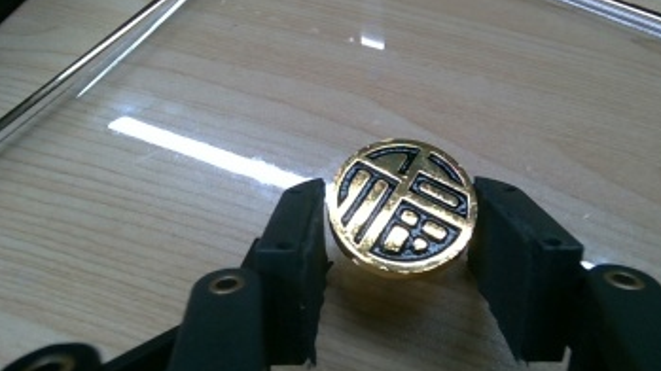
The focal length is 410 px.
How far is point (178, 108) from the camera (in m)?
0.141
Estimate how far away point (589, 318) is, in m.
0.063
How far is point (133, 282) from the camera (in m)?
0.113
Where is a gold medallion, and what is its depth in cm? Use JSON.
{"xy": [400, 195], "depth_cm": 8.5}
